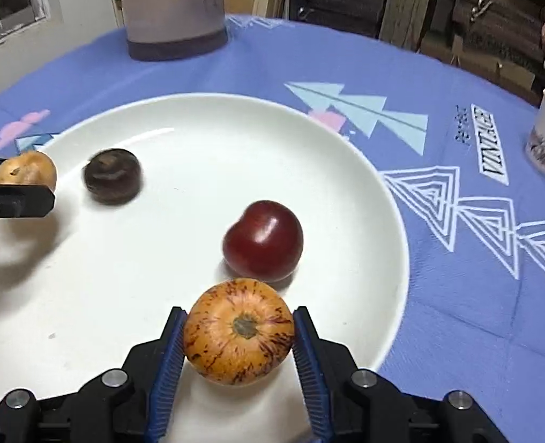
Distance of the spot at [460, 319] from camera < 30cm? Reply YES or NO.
YES
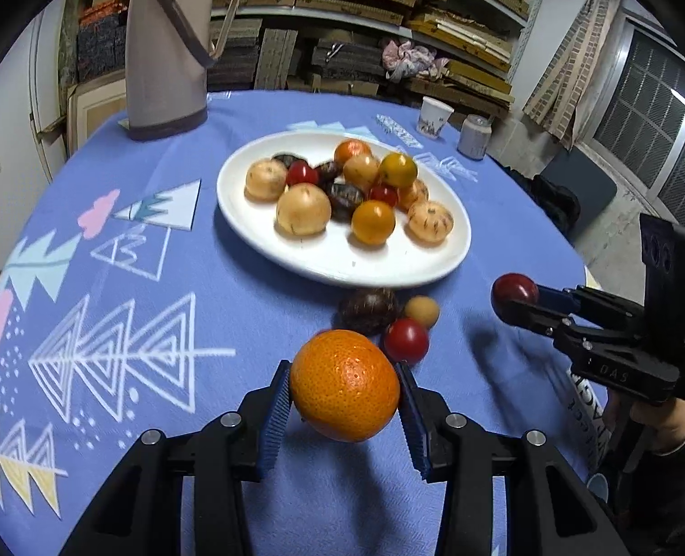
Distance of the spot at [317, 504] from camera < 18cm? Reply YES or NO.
YES
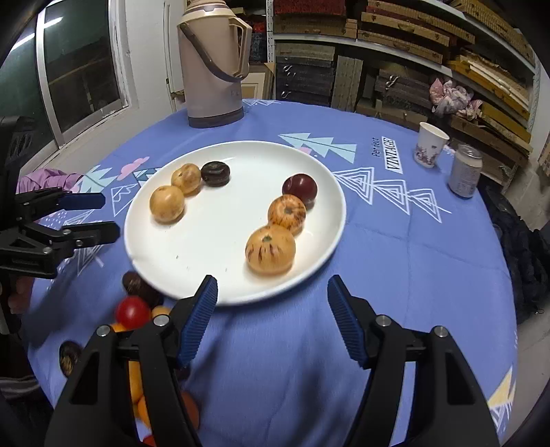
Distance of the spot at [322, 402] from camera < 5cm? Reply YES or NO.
NO
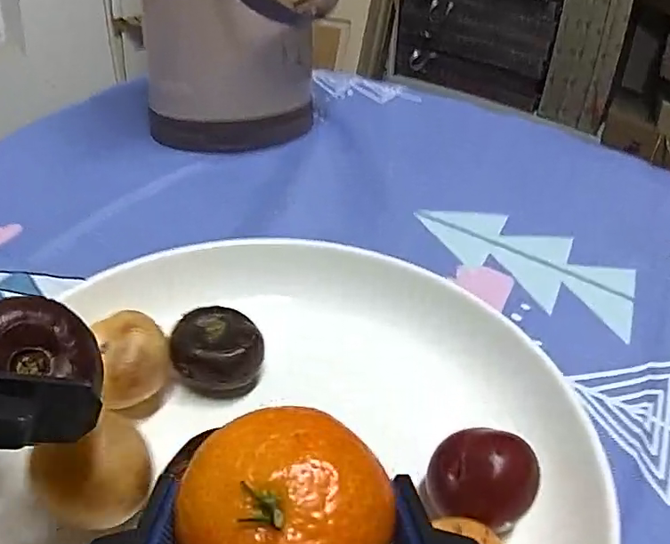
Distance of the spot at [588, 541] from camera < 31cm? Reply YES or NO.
YES
